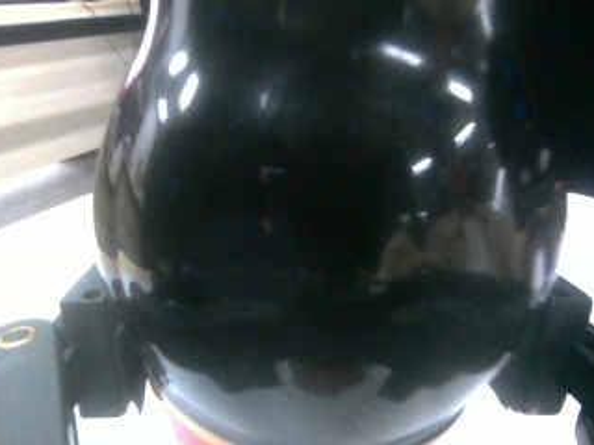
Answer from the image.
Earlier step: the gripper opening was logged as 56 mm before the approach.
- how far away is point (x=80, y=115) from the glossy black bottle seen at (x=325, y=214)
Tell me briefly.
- Somewhere around 1607 mm.
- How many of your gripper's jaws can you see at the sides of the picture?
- Two jaws
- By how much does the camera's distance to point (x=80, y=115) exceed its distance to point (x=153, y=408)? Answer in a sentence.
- That's about 1207 mm.
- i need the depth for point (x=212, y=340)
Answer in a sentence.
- Its depth is about 61 mm.
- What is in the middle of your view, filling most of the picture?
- It is a rounded, shiny black object that looks like a bottle or vase.
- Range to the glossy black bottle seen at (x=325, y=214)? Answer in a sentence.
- That's 51 mm.
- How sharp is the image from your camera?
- Somewhat soft and blurry
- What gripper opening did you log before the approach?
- The gripper opening was logged as 56 mm.
